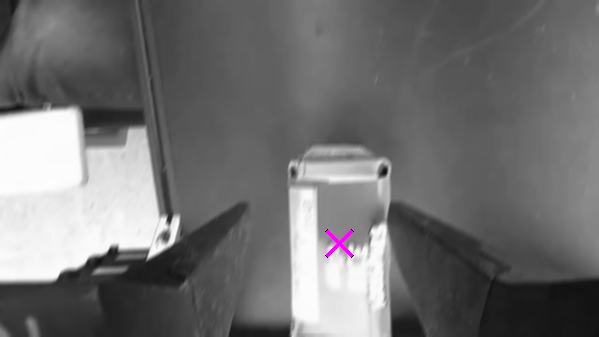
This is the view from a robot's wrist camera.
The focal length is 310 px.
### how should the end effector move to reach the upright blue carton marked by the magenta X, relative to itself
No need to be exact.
right 0 cm, down 1 cm, forward 0 cm

